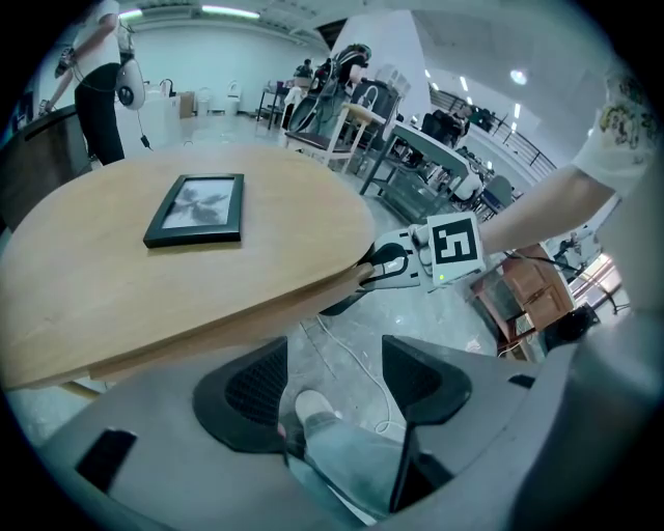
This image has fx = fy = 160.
the depth at the surface at column 321, row 327, in centimetres? Round it. Reply in plain English. -> About 59 centimeters.
The surface at column 365, row 186 and the shoe at column 312, row 406: which of them is farther from the lens? Reply in plain English. -> My answer is the surface at column 365, row 186.
Of the surface at column 409, row 276 and the surface at column 366, row 161, which one is farther from the camera? Reply in plain English. -> The surface at column 366, row 161, by depth.
Which one is less deep in the scene, the surface at column 349, row 401 or the surface at column 274, row 276? Reply in plain English. -> It's the surface at column 274, row 276.
